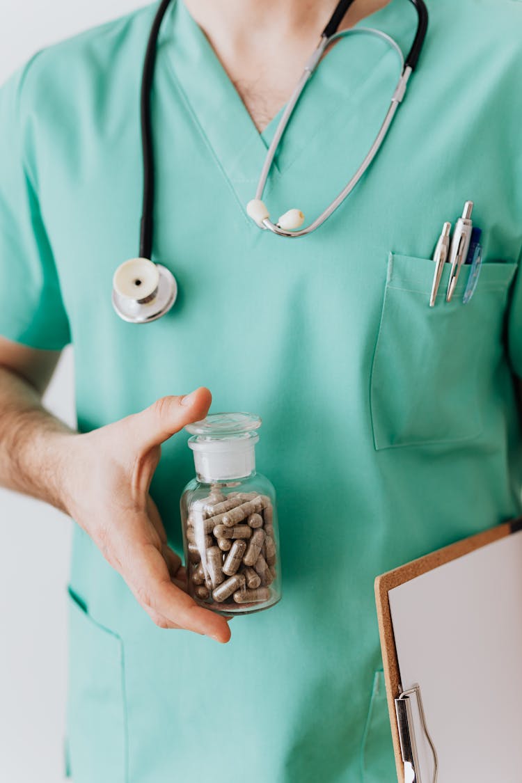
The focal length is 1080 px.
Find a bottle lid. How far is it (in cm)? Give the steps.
Pixel: (224, 445)
Edge pixels: (197, 475), (253, 414)
Size in the image = sqrt((253 - 197)**2 + (475 - 414)**2) = 83 px
Actual size ~ 5.1 cm
Depth = focal length * actual size / size in the image = 1080 * 5.1 / 83 = 66.4 cm
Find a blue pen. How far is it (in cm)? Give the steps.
Pixel: (474, 264)
Edge pixels: (466, 304), (477, 227)
Size in the image = sqrt((477 - 466)**2 + (304 - 227)**2) = 78 px
Actual size ~ 5.1 cm
Depth = focal length * actual size / size in the image = 1080 * 5.1 / 78 = 70.6 cm
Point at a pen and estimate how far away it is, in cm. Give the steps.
Pixel: (459, 246)
Edge pixels: (447, 301), (469, 201)
Size in the image = sqrt((469 - 447)**2 + (301 - 201)**2) = 102 px
Actual size ~ 6.7 cm
Depth = focal length * actual size / size in the image = 1080 * 6.7 / 102 = 70.9 cm
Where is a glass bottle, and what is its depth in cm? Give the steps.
Pixel: (230, 519)
Edge pixels: (221, 414), (237, 613)
Size in the image = sqrt((237 - 221)**2 + (613 - 414)**2) = 200 px
Actual size ~ 12.2 cm
Depth = focal length * actual size / size in the image = 1080 * 12.2 / 200 = 65.9 cm
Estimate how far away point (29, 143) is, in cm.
77.8
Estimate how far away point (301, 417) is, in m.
0.729
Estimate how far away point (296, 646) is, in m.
0.726
